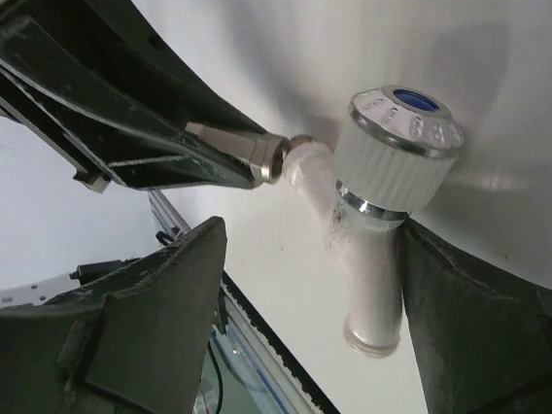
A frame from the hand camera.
Relative to the hand, does the ribbed knob near x=400, y=139 fall on the left or right? Answer in a sentence.
I'm going with right.
How far does the camera sit from the ribbed knob near x=400, y=139? Tell me briefly.
10.5 cm, roughly.
